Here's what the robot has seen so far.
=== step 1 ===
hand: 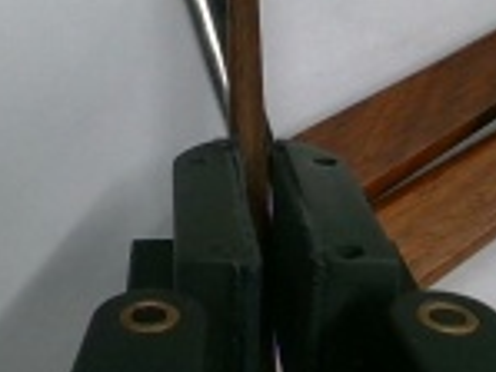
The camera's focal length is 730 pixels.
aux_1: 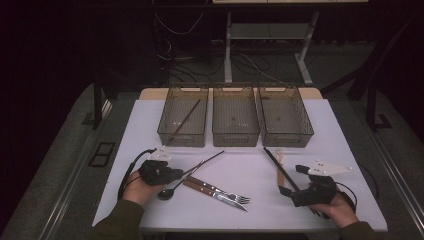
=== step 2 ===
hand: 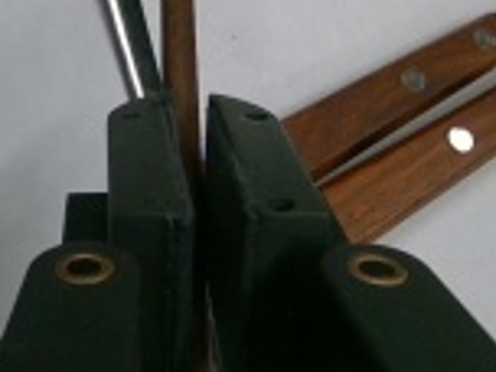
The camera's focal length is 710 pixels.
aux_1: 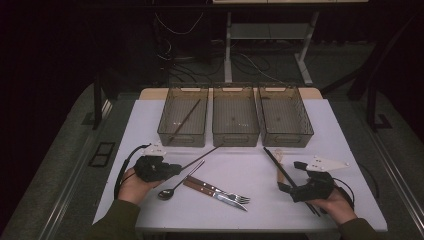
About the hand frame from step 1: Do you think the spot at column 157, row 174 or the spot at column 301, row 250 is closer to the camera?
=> Looking at the spot at column 157, row 174 and the spot at column 301, row 250, the camera sits closer to the spot at column 301, row 250.
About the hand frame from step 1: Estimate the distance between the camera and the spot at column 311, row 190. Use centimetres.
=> In camera coordinates, the spot at column 311, row 190 has a depth of 8.7 cm.
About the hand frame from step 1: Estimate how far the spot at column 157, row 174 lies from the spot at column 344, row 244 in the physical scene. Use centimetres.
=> Going straight from the spot at column 344, row 244 to the spot at column 157, row 174 covers 5.9 cm.
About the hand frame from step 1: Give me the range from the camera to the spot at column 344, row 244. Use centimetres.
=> Seen from the camera, the spot at column 344, row 244 lies at a depth of 7.7 cm.
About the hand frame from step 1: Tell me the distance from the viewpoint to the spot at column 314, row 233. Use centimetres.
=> Looking through the camera, the spot at column 314, row 233 is about 7.9 cm away.
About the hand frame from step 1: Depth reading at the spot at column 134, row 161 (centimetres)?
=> The image puts the spot at column 134, row 161 at a depth of 13.0 cm.
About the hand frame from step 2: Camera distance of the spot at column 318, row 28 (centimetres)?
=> The camera is separated from the spot at column 318, row 28 by 18.9 cm.
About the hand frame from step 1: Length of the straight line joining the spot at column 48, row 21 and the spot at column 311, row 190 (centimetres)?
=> The spot at column 48, row 21 and the spot at column 311, row 190 are 7.6 cm apart.
